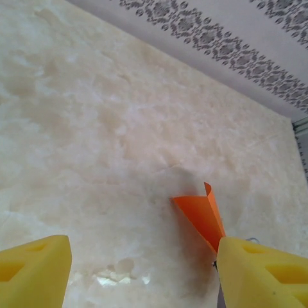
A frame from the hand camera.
If the gripper were to line up with the plane at (x=201, y=215), would it shift left or right? Format: JSON

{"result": "right"}

Determine if the end effector, advanced 13 inches along its pointing direction, would still be short of the plane at (x=201, y=215). Format: JSON

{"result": false}

